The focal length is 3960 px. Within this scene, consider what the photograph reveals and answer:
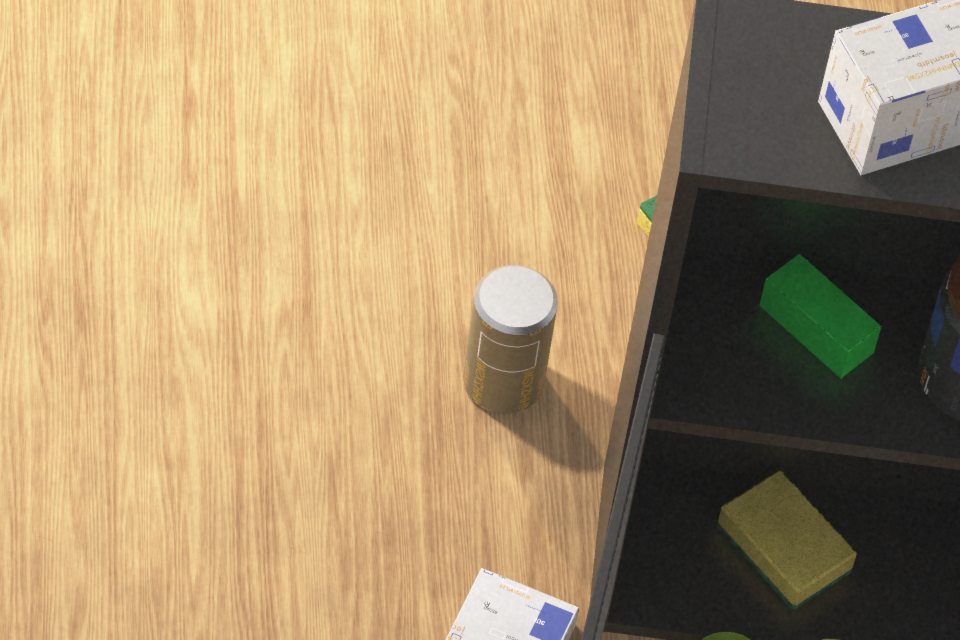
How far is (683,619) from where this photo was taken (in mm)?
3069

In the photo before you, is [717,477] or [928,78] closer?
[928,78]

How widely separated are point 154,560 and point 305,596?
0.398 feet

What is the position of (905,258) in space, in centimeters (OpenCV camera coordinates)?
(31.1, -4.5, 288.8)

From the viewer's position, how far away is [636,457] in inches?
103.82

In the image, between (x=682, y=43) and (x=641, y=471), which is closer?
(x=641, y=471)

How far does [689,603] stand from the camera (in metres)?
3.077

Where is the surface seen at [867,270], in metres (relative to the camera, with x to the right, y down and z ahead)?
(0.284, -0.036, 2.905)

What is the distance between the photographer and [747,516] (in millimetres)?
3091

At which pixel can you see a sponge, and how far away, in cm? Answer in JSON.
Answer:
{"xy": [786, 539], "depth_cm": 308.2}

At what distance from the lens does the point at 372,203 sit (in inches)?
129.40

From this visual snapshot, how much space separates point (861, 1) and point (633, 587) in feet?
2.119

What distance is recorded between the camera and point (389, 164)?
10.862 feet

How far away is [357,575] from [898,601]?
0.423m

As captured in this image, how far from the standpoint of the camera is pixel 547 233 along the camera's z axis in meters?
3.283

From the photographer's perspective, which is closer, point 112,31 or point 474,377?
point 474,377

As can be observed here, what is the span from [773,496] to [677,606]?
0.117 meters

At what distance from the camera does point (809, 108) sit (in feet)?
8.584
